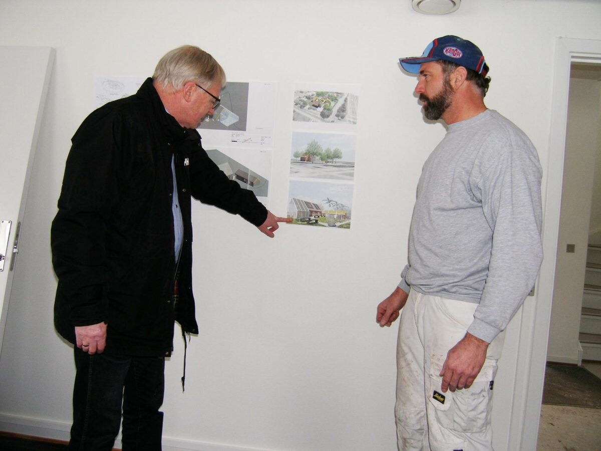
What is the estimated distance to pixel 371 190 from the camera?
75.4 inches

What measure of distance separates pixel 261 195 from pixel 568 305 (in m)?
3.38

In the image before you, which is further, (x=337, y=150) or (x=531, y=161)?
(x=337, y=150)

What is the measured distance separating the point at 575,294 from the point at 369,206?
9.91 ft

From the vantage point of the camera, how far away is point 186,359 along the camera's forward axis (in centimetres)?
207

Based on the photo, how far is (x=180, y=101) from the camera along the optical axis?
1.48m

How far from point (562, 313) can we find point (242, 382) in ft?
10.7

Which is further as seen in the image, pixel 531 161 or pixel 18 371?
pixel 18 371

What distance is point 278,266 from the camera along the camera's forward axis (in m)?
1.99

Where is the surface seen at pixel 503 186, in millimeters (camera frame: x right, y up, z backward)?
(582, 113, -1193)

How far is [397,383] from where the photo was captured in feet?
5.37

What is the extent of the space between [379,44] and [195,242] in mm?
1261

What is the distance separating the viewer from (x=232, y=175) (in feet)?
6.51

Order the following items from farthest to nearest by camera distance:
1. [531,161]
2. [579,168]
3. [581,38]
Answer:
[579,168], [581,38], [531,161]

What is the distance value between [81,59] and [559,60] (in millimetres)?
2223

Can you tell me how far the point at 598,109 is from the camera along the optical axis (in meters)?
3.76

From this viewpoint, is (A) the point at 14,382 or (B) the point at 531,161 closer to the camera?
(B) the point at 531,161

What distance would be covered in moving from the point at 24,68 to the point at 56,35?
0.23 meters

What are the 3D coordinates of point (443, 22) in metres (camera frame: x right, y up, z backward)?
(0.63, 0.90, -1.83)

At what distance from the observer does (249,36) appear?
1.94m

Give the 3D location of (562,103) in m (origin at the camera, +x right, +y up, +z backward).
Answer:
(1.14, 0.53, -1.81)

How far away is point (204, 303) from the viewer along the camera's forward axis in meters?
2.03

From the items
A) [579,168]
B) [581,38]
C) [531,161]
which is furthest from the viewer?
[579,168]
